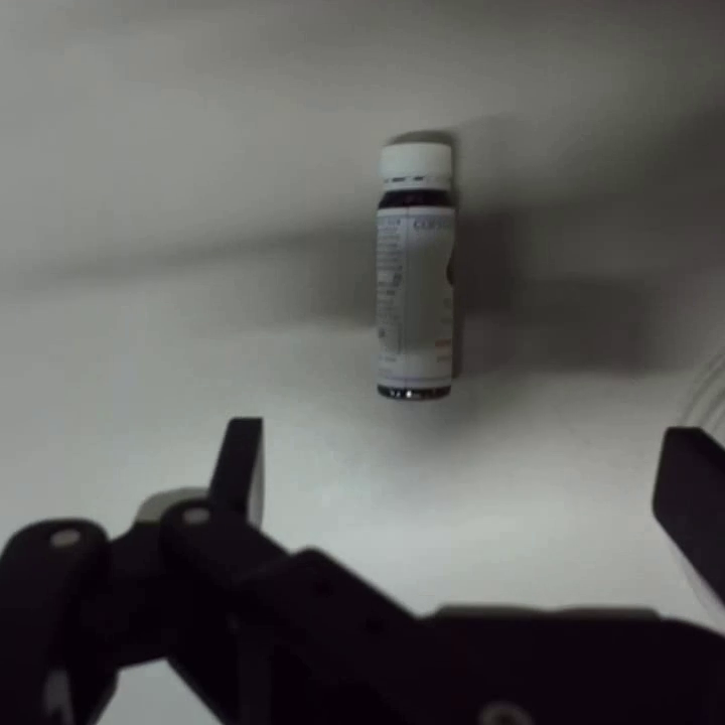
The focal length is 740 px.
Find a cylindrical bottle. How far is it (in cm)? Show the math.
Location: (416, 292)
Edges: (416, 132), (416, 399)
Size in the image = 399 − 132 = 267 px
Real size ≈ 8.7 cm
Distance from the camera = focal length × real size / size in the image = 740 × 8.7 / 267 = 24.1 cm
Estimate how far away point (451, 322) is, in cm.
24.1
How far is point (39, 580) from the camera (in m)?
0.098
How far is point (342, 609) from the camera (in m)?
0.088
